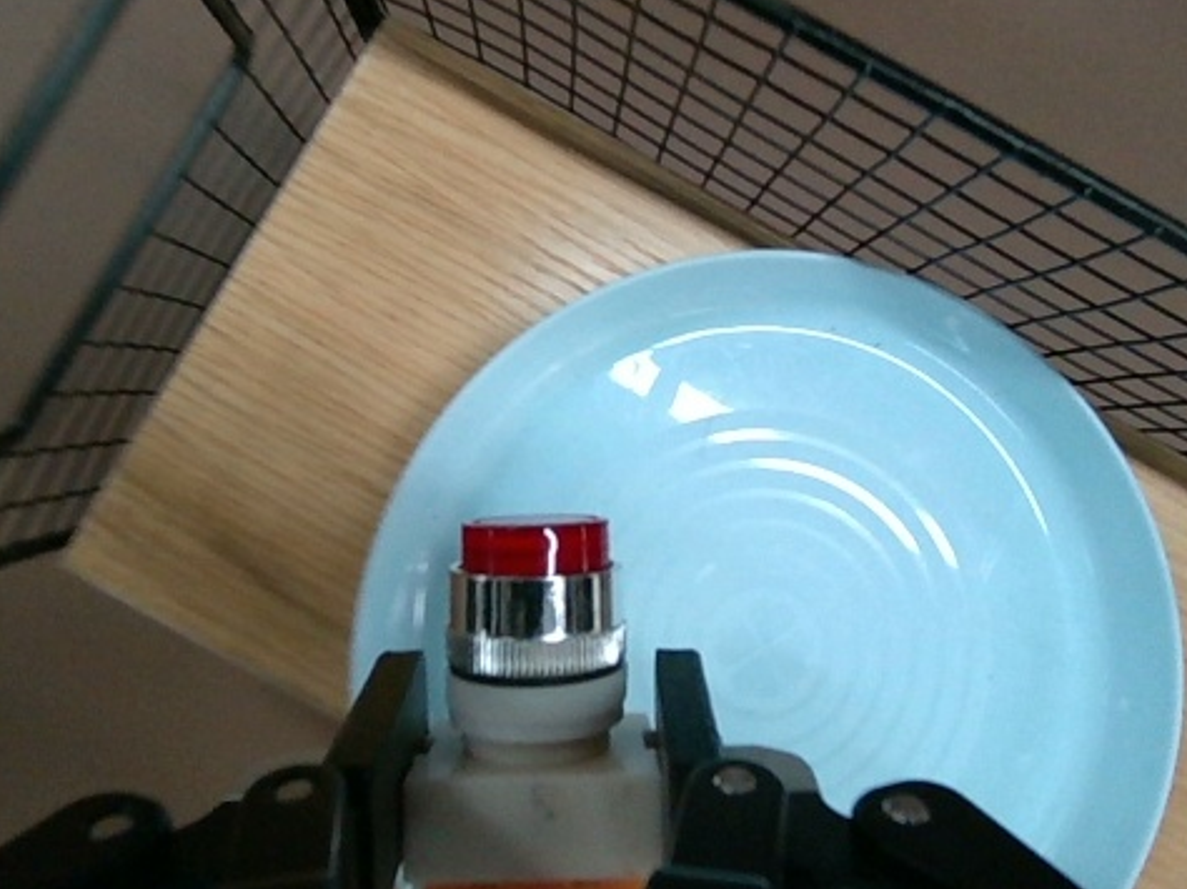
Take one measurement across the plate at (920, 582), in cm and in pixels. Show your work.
Real span ≈ 17.4 cm
Edges: (424, 440), (1180, 635)
Span in pixels = √((1180 - 424)² + (635 - 440)²) = 781 px
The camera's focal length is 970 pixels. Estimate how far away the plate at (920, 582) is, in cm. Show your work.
Distance from the camera = focal length × real span / span in pixels = 970 × 17.4 / 781 = 21.6 cm
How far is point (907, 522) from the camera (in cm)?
22.9
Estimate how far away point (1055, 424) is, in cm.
22.2
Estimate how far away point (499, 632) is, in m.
0.143
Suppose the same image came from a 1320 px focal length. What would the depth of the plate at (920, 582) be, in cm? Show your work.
Distance from the camera = focal length × real span / span in pixels = 1320 × 17.4 / 781 = 29.4 cm
